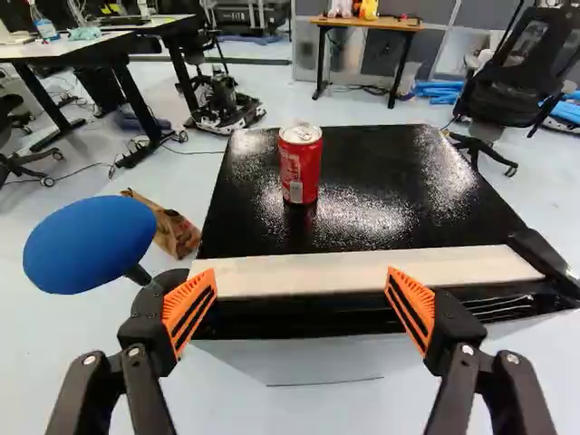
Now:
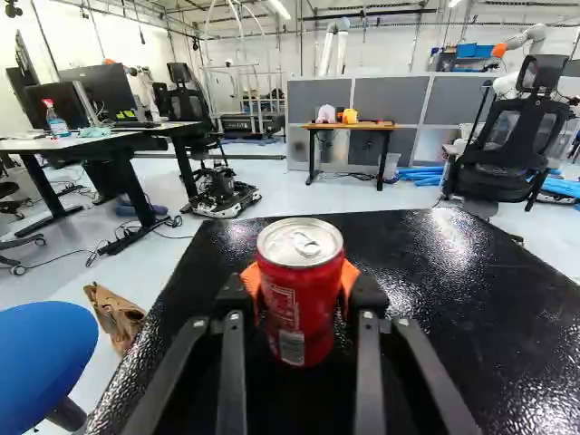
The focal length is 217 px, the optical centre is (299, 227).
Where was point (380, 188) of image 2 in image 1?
[391, 106]
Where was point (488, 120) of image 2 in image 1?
[515, 30]
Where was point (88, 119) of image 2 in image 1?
[73, 16]
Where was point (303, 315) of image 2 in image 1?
[302, 171]
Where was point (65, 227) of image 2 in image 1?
[75, 142]
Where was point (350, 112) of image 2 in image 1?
[369, 4]
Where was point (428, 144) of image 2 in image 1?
[454, 52]
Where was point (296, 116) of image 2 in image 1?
[305, 7]
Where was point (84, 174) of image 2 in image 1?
[78, 83]
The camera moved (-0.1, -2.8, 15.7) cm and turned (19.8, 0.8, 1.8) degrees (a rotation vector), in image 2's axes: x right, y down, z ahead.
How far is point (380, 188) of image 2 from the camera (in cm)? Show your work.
Match in image 1: (391, 106)
Lens distortion: small
With the camera's turn undone = (391, 106) rotated by (-19.8, -0.8, -1.8) degrees = (375, 189)
Disparity in x = 375 - 380 = -5 px, too small to triangulate
Depth ≈ 262.1 cm
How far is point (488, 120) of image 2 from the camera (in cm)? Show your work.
Match in image 1: (515, 30)
Lens distortion: too large to triangulate
Depth ≈ 126.4 cm
